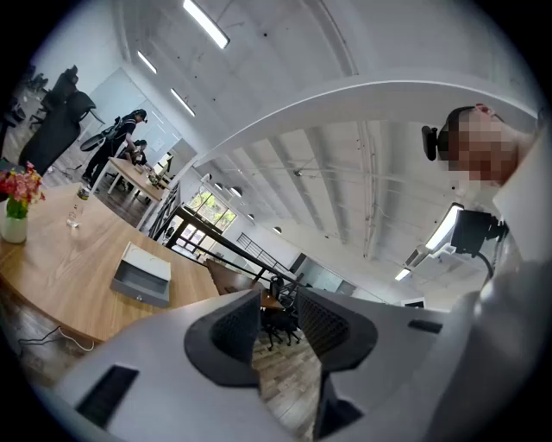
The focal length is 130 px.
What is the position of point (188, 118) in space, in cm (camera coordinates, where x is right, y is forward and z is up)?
(-326.2, 340.3, 382.7)

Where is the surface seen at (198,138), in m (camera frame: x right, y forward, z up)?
(-3.043, 4.016, 3.273)

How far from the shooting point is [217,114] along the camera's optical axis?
3414 mm

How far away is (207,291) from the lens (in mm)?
753

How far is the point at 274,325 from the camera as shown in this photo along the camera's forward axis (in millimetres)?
1676

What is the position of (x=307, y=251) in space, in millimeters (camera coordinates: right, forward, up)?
(1425, 6192, -1361)

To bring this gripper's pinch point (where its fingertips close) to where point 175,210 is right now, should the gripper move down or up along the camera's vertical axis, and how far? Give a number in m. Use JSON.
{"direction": "up", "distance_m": 0.178}

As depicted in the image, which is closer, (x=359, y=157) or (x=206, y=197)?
(x=359, y=157)

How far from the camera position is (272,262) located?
6576mm

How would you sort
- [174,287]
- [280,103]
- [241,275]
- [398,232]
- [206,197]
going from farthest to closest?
[206,197] > [398,232] > [280,103] > [241,275] > [174,287]

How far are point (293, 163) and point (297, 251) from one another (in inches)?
170.51

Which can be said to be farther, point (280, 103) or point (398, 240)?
point (398, 240)

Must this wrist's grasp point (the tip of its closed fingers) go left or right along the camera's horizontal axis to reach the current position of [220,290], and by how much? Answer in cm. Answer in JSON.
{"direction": "left", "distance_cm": 46.5}

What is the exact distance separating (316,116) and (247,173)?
17.432ft

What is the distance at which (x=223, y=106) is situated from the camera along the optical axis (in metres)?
2.997

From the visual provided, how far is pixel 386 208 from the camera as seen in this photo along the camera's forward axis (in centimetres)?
252.4

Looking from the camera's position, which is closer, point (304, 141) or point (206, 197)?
point (304, 141)

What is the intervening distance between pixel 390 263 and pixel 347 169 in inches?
168.21

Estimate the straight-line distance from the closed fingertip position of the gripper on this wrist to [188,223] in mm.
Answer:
1357

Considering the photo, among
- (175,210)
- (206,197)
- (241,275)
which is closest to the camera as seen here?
(175,210)

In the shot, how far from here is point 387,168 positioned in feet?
5.860

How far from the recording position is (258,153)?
4.263 m

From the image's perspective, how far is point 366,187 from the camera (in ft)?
7.646

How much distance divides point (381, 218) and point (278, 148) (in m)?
3.426

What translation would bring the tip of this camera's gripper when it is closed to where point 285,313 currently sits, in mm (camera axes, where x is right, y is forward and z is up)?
(115, 1734, -1389)

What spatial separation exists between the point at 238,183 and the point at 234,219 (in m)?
2.091

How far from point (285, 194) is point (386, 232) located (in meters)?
3.996
